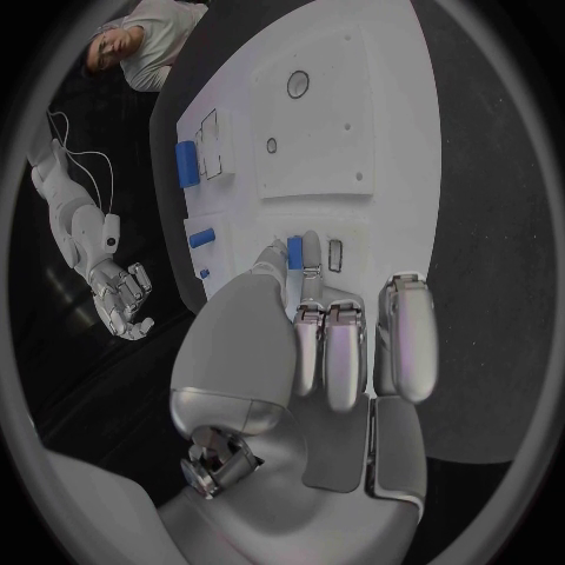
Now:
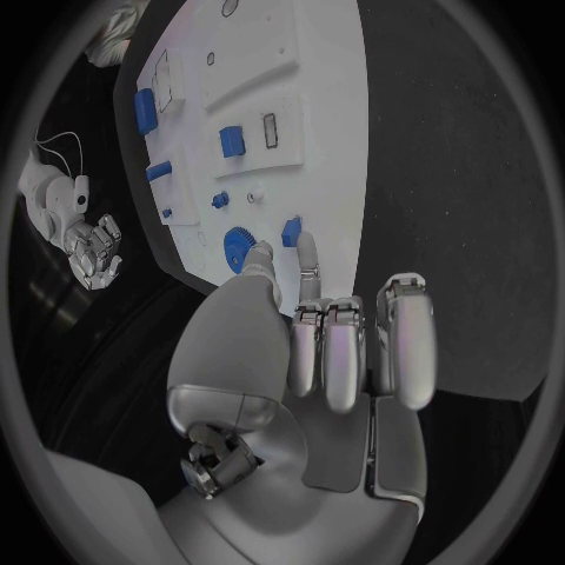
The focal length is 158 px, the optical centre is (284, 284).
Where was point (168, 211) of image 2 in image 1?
[206, 271]
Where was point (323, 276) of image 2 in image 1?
hidden
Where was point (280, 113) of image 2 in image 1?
[346, 238]
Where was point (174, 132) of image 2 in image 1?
[219, 199]
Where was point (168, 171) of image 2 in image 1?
[211, 239]
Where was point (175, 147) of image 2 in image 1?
[221, 218]
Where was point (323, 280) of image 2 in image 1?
hidden
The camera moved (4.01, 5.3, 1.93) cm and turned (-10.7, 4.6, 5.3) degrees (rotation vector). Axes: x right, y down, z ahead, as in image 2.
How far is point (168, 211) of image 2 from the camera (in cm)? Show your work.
Match in image 1: (206, 271)
Lens distortion: too large to triangulate
Estimated depth ≈ 21.9 cm
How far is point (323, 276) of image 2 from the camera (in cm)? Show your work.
Match in image 1: hidden, so can't triangulate
Estimated depth ≈ 16.2 cm
